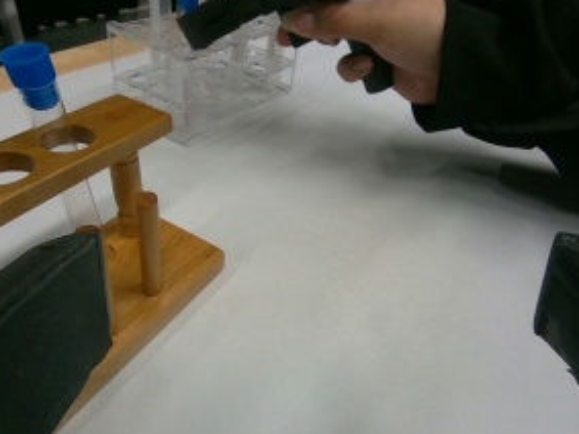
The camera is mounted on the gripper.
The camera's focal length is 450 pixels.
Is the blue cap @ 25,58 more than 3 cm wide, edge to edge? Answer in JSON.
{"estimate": false}
